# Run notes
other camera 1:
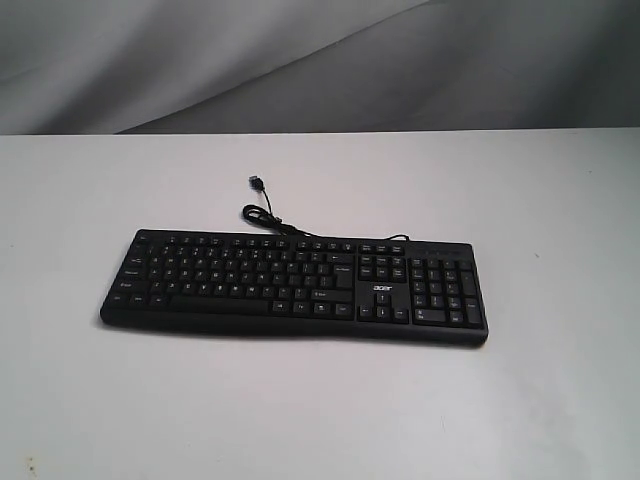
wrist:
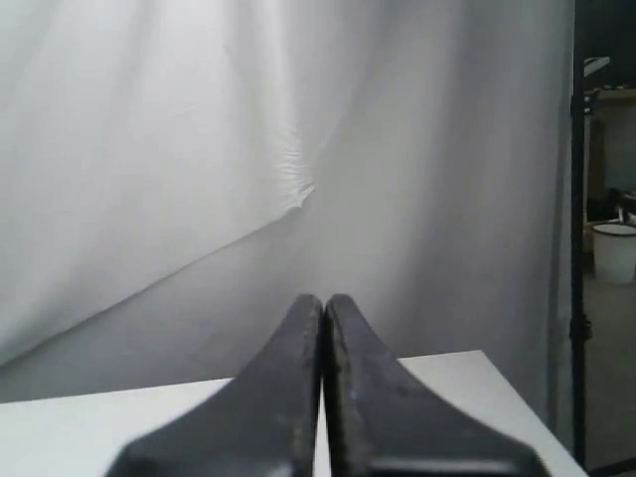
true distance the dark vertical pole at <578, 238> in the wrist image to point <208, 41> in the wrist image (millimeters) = 691
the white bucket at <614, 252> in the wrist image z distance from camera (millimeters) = 2487
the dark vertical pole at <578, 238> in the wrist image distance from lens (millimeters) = 834
